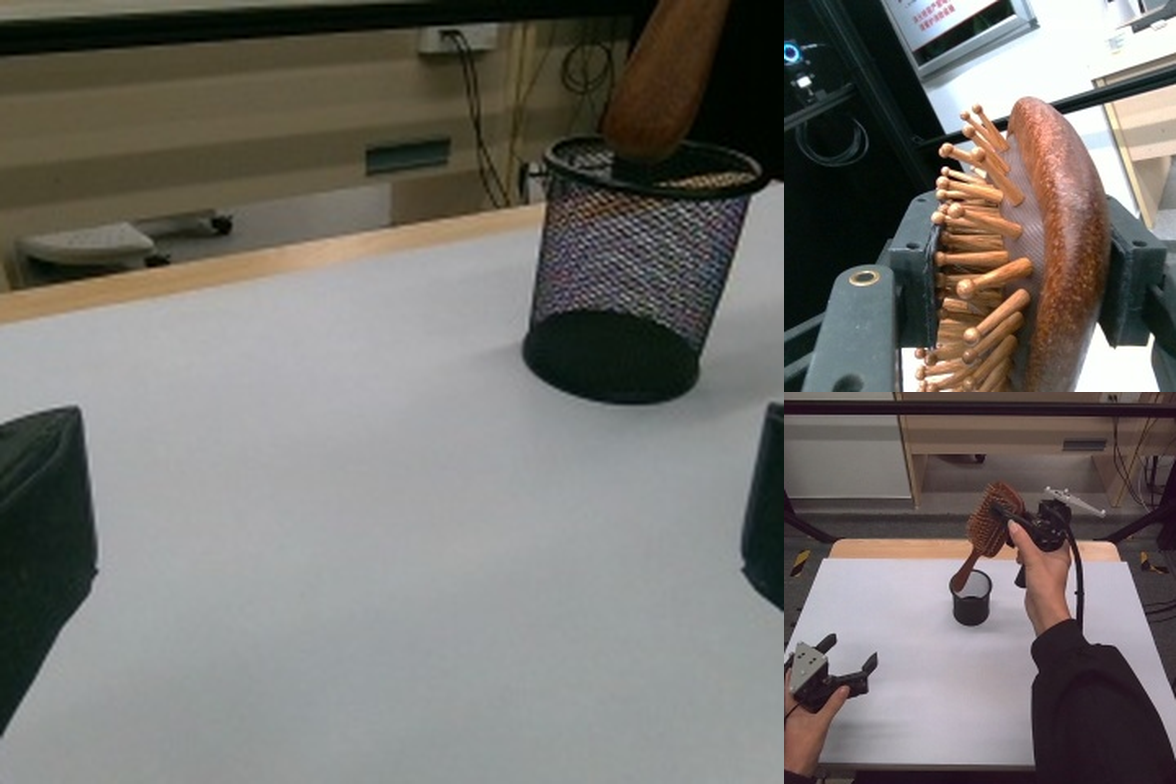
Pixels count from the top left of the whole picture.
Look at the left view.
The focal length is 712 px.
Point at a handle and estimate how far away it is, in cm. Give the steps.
Location: (665, 77)
Edge pixels: (627, 61), (704, 89)
Size in the image = √((704 − 627)² + (89 − 61)²) = 82 px
True size ≈ 3.1 cm
Depth = focal length × true size ÷ size in the image = 712 × 3.1 ÷ 82 = 26.9 cm
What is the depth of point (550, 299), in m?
0.322
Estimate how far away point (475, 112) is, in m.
1.596
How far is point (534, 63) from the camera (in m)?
1.570
